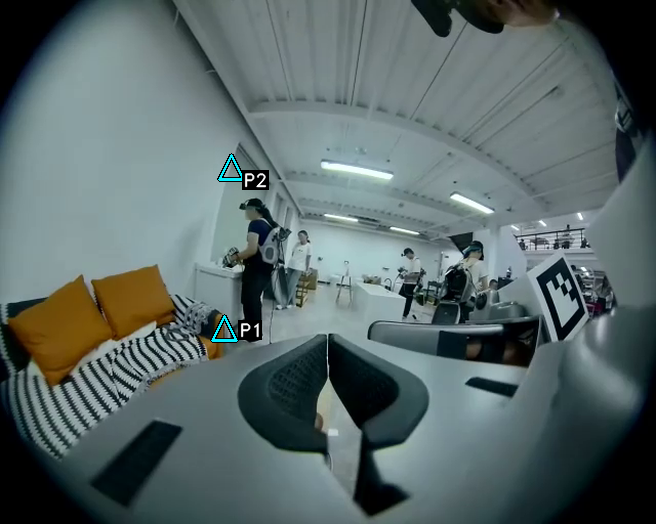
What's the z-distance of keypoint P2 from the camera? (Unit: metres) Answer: Somewhere near 1.96m.
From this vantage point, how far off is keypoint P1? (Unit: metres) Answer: About 1.48m from the camera.
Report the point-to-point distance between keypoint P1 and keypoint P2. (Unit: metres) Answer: Around 2.27m.
